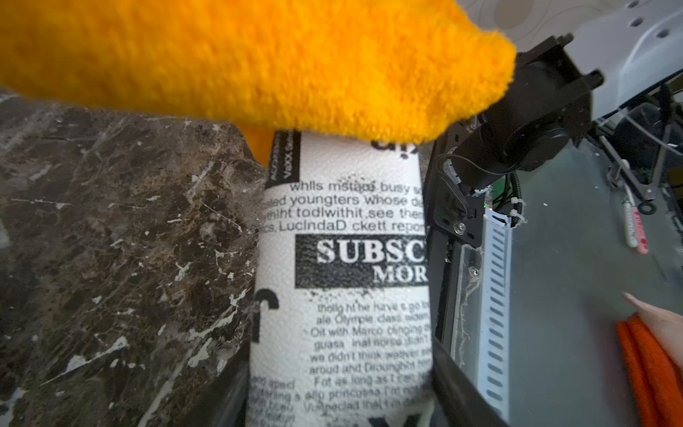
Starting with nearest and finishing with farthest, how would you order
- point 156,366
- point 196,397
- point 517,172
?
point 196,397, point 156,366, point 517,172

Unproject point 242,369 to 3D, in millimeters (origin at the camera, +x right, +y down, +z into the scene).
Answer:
(-31, 48, 78)

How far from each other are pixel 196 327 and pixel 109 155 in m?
0.163

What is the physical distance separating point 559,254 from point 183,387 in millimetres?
460

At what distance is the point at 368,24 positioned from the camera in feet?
0.185

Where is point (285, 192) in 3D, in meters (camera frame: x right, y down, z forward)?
(-0.018, -0.006, 0.080)

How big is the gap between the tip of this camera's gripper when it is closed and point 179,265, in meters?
0.164

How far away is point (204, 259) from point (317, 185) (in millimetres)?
168

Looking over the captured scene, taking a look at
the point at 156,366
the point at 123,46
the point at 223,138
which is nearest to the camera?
the point at 123,46

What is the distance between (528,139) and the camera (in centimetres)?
21.4

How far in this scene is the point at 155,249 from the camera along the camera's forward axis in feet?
0.634

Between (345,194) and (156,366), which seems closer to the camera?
(345,194)

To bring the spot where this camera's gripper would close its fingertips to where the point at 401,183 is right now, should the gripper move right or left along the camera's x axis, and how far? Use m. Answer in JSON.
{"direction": "right", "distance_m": 0.021}

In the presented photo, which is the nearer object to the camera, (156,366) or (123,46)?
(123,46)

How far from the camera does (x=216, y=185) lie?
230 mm

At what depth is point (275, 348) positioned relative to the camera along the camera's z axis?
0.235ft

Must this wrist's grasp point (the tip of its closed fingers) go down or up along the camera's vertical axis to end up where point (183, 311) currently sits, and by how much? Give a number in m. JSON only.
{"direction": "down", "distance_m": 0.020}

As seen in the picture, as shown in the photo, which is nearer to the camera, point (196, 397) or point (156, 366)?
point (196, 397)

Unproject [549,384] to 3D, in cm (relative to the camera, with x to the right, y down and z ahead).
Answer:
(22.3, 16.9, 25.1)

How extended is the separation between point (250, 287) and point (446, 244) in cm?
22.0

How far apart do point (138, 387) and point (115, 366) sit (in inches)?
0.81

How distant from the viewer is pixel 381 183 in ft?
0.268

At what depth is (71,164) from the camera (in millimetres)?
199

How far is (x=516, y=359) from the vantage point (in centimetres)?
25.0

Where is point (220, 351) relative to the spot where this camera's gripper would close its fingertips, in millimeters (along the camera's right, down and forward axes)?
(-89, 47, 85)

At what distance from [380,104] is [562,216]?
1.530 ft

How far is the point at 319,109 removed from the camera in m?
0.059
